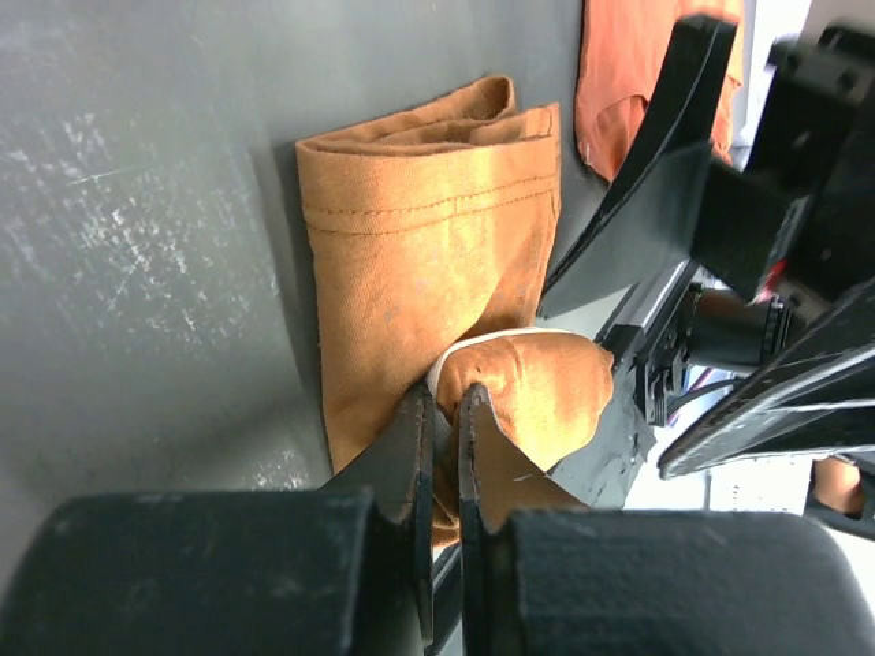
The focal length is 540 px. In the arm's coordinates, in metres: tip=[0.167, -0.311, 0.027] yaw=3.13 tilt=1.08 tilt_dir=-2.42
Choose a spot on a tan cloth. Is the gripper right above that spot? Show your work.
Tan cloth: pixel (626, 33)
Going straight down, the gripper lands at: (393, 383)
Gap right in the image ~ 0.162 m
Gap up in the image ~ 0.131 m
Image right, in the arm's axes = (cos(yaw), sin(yaw)) = (cos(3.13), sin(3.13)) = (-1.000, 0.012)
Image up, in the arm's axes = (-sin(yaw), cos(yaw)) = (-0.012, -1.000)
Move = gap right * image right + gap up * image up = 0.162 * (-1.000, 0.012) + 0.131 * (-0.012, -1.000) = (-0.164, -0.129) m
New position = tip + move = (0.167, -0.311) + (-0.164, -0.129) = (0.003, -0.440) m
Length of the move = sqrt((-0.164)**2 + (-0.129)**2) = 0.209 m
Lined up (within 0.02 m)? 0.209 >= 0.02, so no
